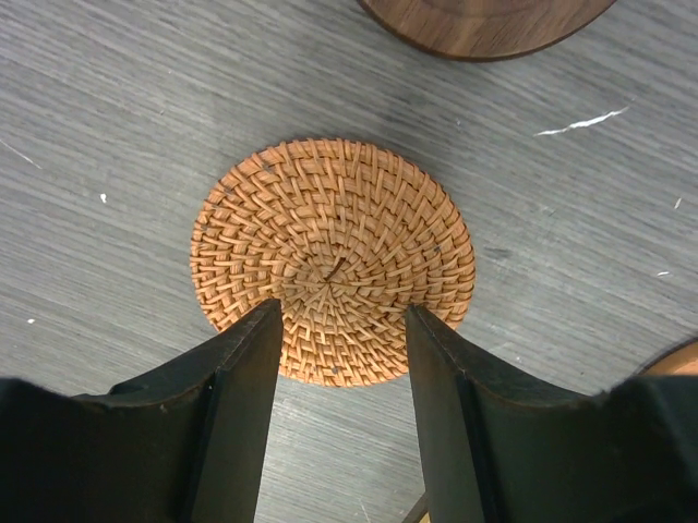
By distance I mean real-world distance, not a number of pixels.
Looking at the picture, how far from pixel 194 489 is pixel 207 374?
0.067ft

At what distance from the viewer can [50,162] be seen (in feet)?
0.483

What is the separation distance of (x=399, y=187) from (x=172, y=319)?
0.106 meters

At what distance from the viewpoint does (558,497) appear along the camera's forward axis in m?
0.050

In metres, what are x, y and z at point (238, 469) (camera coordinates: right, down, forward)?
(-0.024, 0.044, 0.092)

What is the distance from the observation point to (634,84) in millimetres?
120

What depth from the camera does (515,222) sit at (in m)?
0.140

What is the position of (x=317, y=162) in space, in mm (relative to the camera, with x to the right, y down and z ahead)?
(-9, -30, 129)

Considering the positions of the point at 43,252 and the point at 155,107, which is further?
the point at 43,252

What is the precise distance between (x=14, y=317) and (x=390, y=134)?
0.173 m

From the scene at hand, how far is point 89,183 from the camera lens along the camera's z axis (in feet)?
0.489

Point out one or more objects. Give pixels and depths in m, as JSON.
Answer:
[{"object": "woven wicker coaster", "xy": [332, 246], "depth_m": 0.139}]

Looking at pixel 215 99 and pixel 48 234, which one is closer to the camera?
pixel 215 99

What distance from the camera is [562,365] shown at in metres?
0.163

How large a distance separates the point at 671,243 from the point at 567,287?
34 mm

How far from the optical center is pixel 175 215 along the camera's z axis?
0.151m

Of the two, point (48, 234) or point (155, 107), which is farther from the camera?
point (48, 234)

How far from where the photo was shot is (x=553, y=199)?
0.136 metres
